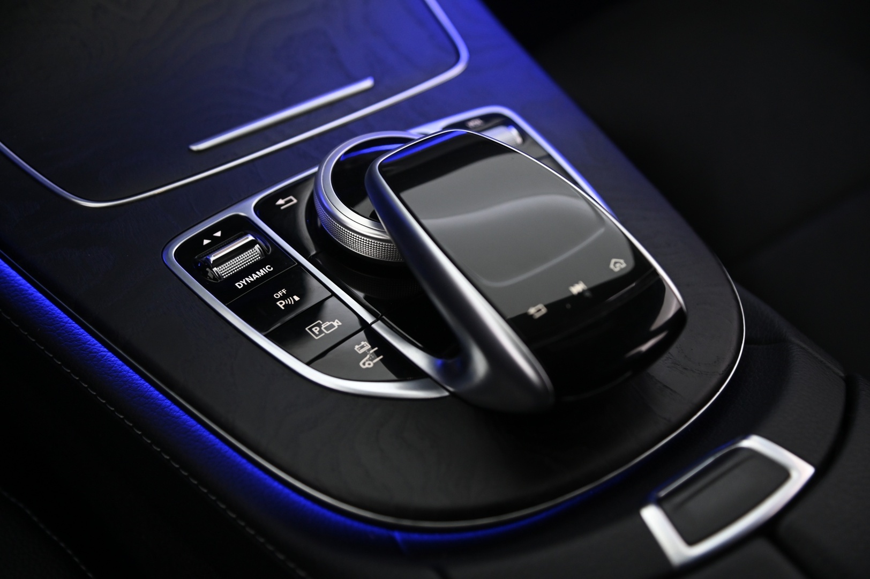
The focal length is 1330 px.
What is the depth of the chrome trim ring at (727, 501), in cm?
37.6
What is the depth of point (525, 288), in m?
0.399
